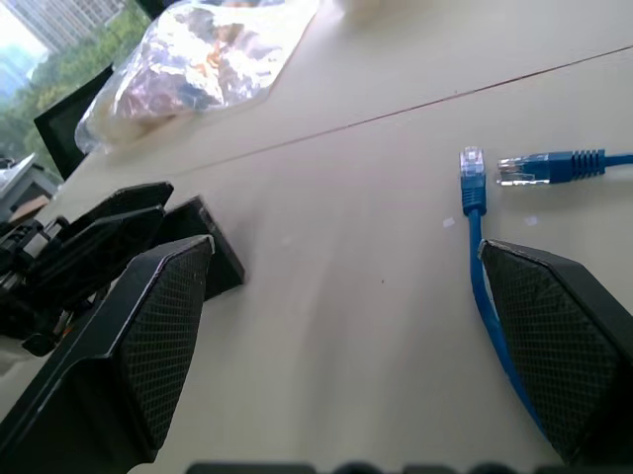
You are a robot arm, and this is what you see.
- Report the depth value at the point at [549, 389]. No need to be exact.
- Around 7 cm
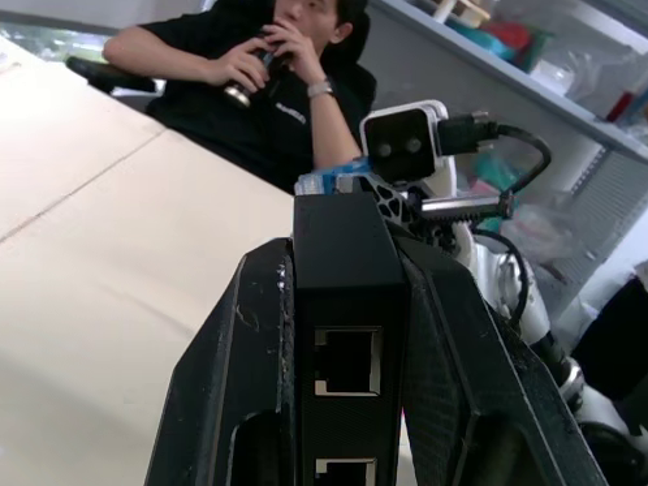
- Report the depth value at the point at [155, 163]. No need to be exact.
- Around 61 cm
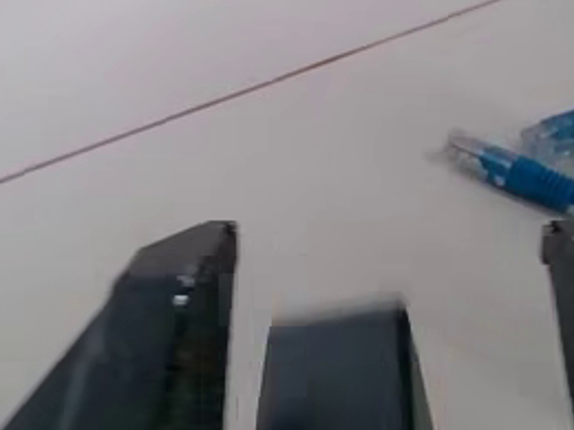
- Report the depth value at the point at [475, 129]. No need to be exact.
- Around 24 cm
